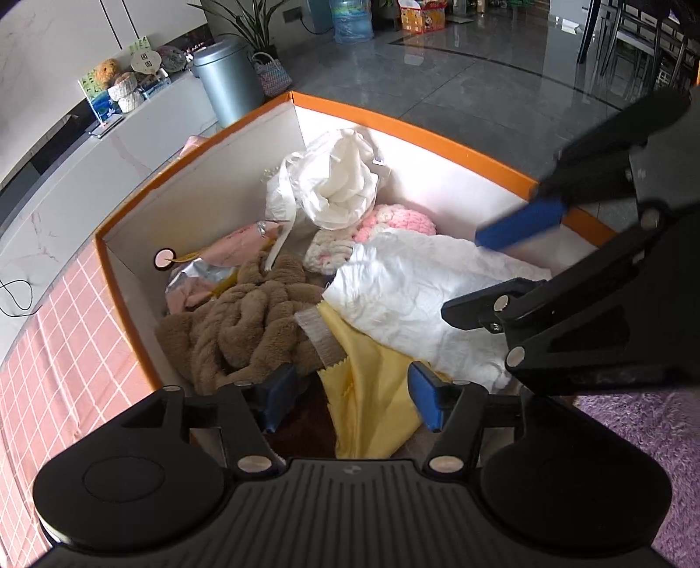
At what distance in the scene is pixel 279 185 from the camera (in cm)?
25.3

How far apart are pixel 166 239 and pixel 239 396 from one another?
20.8 centimetres

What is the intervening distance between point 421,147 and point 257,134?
0.141 m

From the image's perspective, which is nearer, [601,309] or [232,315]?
[601,309]

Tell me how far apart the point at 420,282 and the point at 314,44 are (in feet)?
7.731

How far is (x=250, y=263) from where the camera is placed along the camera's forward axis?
217mm

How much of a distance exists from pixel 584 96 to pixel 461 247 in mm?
1960

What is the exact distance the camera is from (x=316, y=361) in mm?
169

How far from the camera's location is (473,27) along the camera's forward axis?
1.920 meters

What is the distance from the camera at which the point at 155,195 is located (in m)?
0.211

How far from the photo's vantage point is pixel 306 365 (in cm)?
16.8

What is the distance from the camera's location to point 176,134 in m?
1.216

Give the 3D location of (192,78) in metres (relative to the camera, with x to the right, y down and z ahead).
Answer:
(-0.720, -0.959, 1.113)

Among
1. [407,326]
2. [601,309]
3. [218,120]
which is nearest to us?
[601,309]

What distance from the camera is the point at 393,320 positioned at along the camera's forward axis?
16.8 cm

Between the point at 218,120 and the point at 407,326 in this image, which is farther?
the point at 218,120

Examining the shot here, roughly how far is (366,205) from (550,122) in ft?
4.559

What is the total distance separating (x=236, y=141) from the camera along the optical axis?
0.239m

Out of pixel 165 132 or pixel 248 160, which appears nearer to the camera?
pixel 248 160

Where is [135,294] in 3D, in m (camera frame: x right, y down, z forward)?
(-0.150, 0.003, 0.191)

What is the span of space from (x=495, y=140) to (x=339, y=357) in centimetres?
116.7

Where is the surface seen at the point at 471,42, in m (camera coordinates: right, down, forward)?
(0.831, -1.728, 1.663)

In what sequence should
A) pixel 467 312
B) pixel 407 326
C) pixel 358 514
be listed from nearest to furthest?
pixel 358 514
pixel 467 312
pixel 407 326
